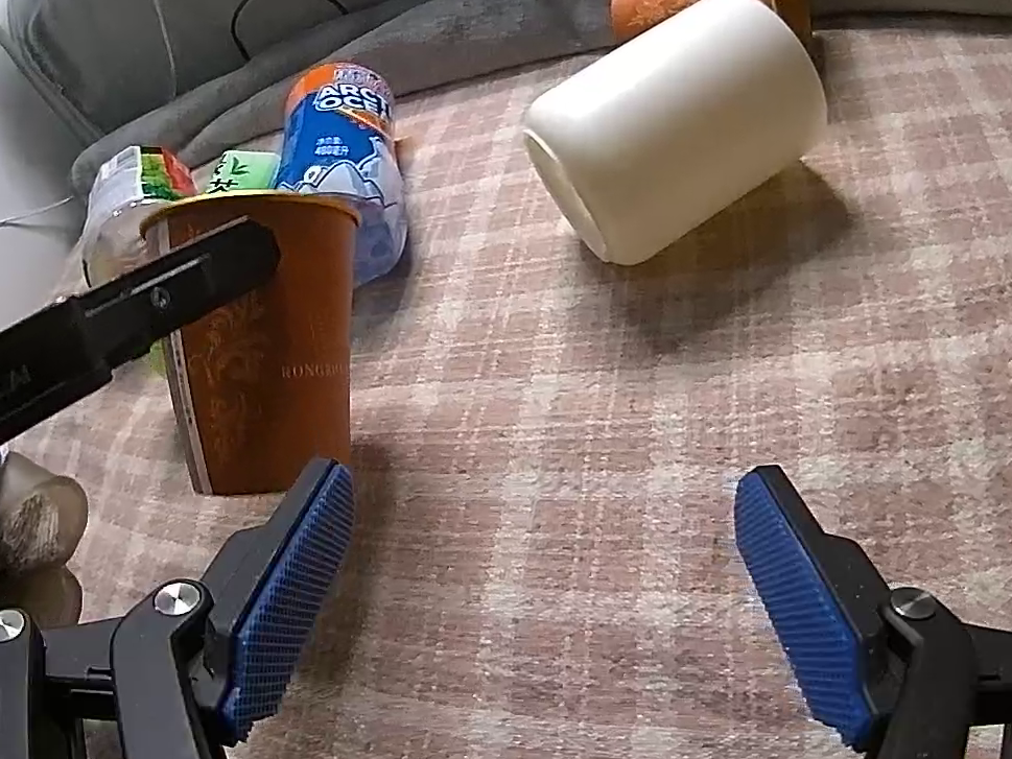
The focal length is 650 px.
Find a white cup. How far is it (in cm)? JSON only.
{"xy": [711, 99], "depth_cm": 19.5}
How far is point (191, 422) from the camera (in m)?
0.16
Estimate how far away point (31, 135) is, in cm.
49.1
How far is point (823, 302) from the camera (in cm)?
20.3
